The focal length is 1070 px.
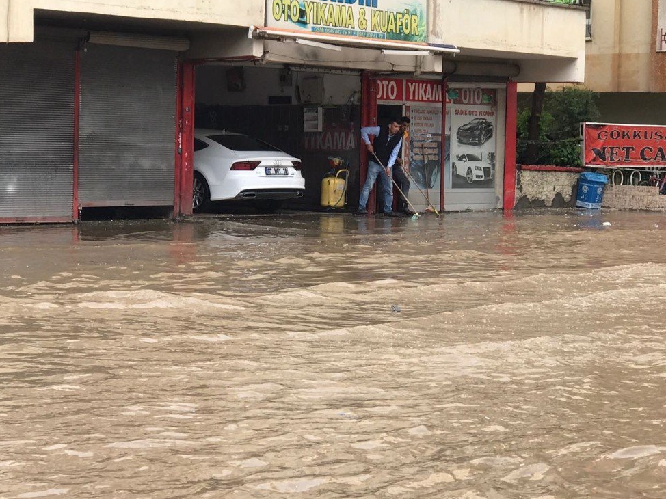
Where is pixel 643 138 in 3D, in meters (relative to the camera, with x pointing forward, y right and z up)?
(25.01, 7.28, 2.60)

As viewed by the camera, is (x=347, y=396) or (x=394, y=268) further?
(x=394, y=268)

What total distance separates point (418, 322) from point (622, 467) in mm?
3656

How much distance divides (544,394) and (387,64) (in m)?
13.3

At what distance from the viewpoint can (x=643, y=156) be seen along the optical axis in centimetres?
2506

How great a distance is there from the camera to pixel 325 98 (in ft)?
69.8

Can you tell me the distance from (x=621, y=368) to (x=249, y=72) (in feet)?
54.1

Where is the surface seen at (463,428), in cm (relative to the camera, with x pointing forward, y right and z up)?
(549, 67, -92)

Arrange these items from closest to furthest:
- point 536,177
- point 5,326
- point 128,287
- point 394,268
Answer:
1. point 5,326
2. point 128,287
3. point 394,268
4. point 536,177

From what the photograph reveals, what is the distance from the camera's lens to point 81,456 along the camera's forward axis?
15.9 feet

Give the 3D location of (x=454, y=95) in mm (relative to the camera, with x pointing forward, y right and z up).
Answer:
(21911, 2491, 3165)

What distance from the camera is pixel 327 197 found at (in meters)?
20.8

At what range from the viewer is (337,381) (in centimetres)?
645

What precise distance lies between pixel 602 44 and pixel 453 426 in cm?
2700

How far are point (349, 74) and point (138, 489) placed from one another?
16561mm

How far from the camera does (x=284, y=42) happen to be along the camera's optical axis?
16855 millimetres

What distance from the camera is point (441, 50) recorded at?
1866 centimetres

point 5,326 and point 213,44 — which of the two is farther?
point 213,44

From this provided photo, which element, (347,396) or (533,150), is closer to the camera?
(347,396)

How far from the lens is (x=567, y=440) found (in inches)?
210

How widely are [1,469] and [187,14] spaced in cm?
1169

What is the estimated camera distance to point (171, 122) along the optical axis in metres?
17.5

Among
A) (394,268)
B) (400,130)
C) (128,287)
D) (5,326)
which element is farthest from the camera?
(400,130)
